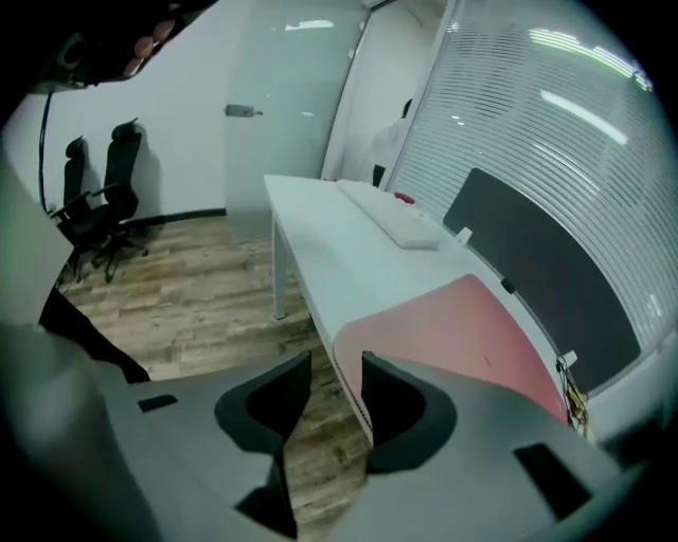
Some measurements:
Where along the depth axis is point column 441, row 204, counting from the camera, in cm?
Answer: 53.6 centimetres
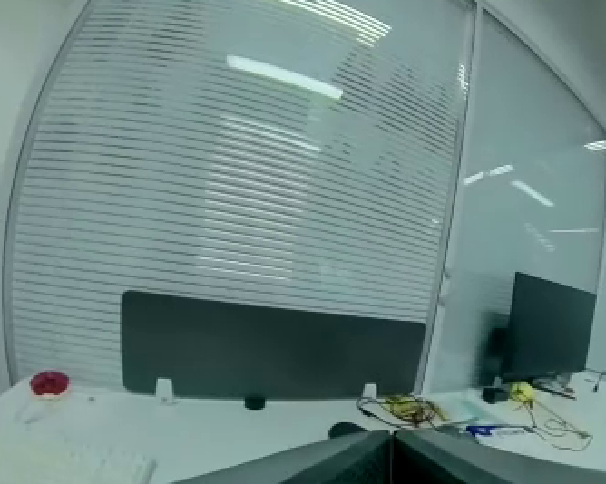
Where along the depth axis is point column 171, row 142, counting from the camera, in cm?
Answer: 65.4 centimetres
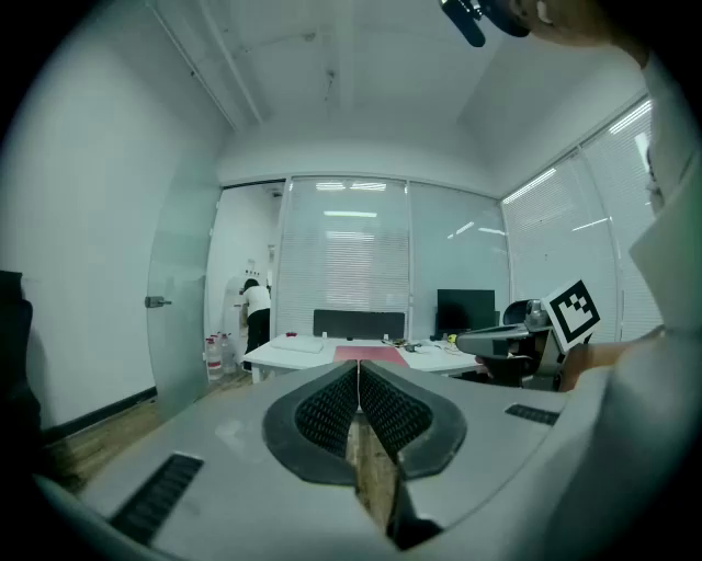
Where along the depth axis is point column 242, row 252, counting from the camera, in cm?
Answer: 229.8 centimetres
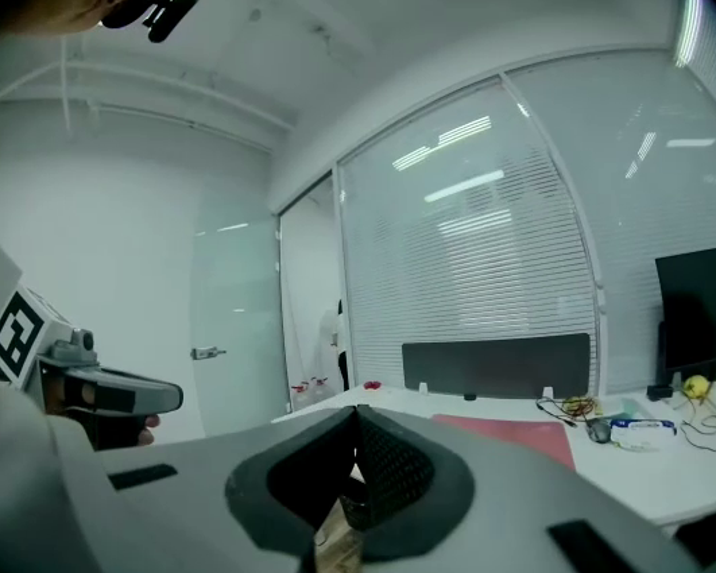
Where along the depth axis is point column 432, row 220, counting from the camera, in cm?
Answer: 93.8 centimetres
